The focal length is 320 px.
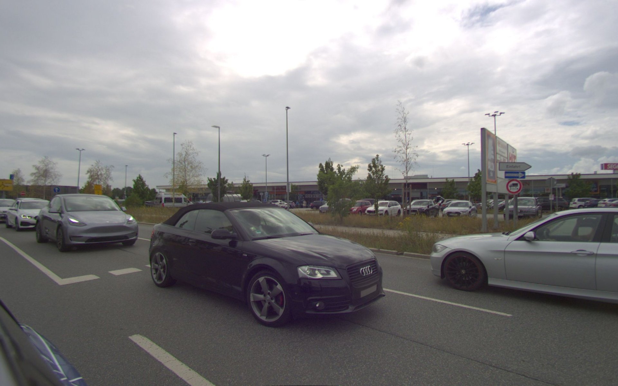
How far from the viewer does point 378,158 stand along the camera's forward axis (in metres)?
24.7

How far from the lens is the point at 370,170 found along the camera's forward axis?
2497 cm

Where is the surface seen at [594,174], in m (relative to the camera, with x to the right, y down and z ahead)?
(54.35, -3.20, 60.19)

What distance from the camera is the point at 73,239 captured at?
8.56 meters

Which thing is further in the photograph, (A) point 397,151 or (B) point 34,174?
(B) point 34,174

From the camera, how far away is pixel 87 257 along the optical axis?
811cm

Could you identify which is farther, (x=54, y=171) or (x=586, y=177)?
(x=586, y=177)

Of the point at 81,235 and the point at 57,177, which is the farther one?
the point at 57,177

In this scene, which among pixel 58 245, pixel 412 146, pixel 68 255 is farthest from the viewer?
pixel 412 146

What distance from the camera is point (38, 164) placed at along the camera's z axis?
4935 cm

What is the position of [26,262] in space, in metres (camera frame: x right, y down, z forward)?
(-6.38, 1.58, 7.37)

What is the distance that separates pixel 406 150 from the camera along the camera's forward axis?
17502 mm

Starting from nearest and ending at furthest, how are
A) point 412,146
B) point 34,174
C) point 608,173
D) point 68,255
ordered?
point 68,255 → point 412,146 → point 34,174 → point 608,173

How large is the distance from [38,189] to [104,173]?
54.9 feet

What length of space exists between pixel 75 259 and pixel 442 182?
70.2 m

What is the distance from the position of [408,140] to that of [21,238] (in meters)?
17.9

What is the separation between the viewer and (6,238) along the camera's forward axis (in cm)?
1246

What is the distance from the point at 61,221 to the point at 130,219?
67.4 inches

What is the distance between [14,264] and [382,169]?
70.1 feet

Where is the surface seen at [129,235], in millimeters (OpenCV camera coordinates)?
(-5152, 1250, 9460)

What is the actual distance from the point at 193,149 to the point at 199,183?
11.1 feet

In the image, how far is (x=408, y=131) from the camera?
1735 cm

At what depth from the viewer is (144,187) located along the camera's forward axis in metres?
46.9
